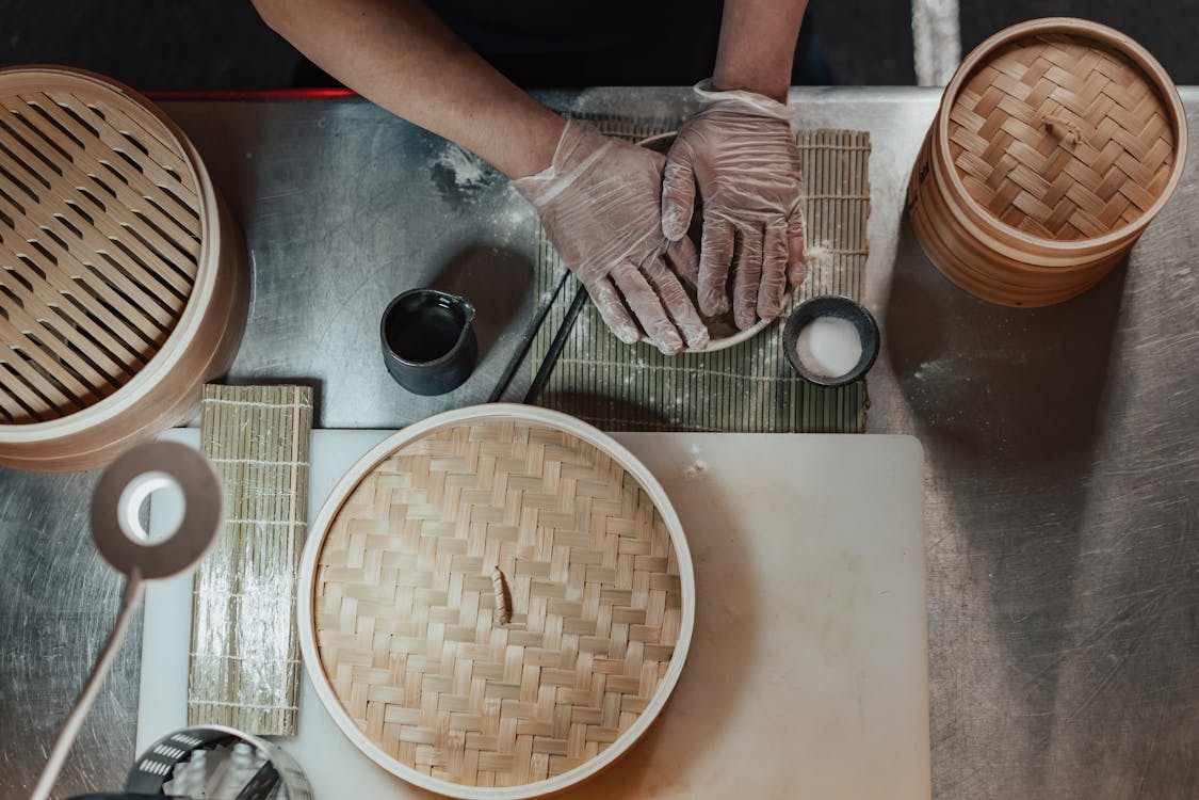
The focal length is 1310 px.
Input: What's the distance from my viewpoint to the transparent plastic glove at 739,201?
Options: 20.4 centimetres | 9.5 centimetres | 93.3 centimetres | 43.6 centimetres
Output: 93.3 centimetres
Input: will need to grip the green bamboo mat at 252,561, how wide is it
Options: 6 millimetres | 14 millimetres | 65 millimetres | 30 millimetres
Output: 65 millimetres
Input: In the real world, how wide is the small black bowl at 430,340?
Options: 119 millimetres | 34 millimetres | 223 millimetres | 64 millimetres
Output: 64 millimetres
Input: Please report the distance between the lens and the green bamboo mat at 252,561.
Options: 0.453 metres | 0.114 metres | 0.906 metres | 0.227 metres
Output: 0.906 metres
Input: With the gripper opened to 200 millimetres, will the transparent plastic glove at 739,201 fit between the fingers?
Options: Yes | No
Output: Yes
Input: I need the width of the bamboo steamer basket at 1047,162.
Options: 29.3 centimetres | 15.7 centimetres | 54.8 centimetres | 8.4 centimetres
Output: 15.7 centimetres
